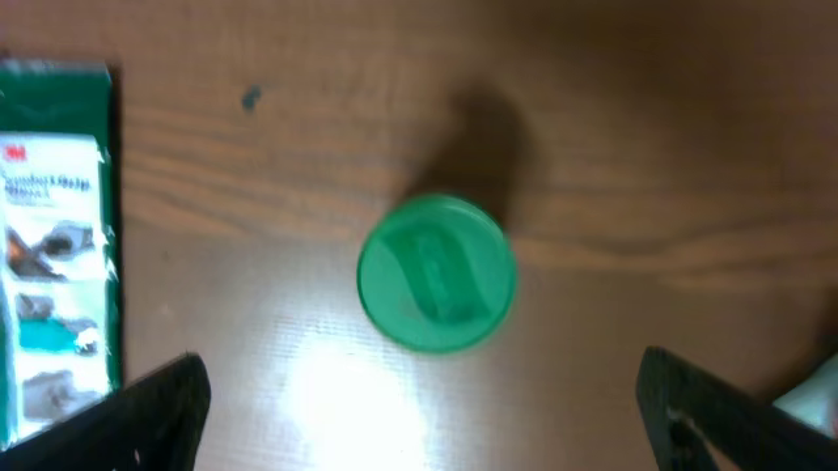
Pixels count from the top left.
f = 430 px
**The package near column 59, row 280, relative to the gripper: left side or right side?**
Left

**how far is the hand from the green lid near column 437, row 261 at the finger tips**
8.1 centimeters

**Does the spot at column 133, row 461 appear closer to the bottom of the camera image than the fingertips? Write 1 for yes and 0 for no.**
1

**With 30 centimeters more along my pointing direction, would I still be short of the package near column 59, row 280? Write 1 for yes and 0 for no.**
0

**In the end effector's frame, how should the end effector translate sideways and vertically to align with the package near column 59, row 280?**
Left: 22.0 centimeters / down: 6.3 centimeters

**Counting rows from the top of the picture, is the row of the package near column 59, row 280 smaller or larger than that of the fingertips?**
Smaller

